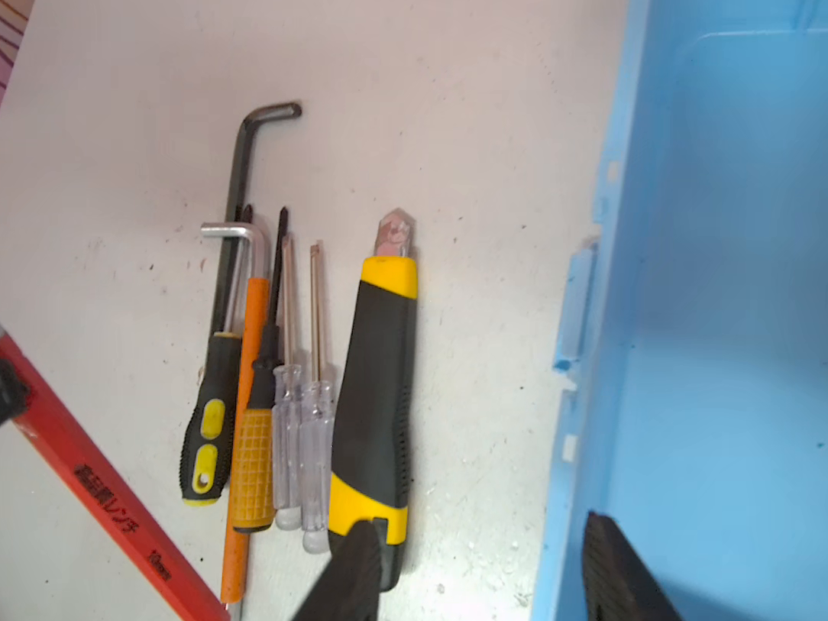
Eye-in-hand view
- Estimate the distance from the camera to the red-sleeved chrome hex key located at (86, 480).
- 16 centimeters.
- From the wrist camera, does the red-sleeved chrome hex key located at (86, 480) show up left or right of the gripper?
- Left.
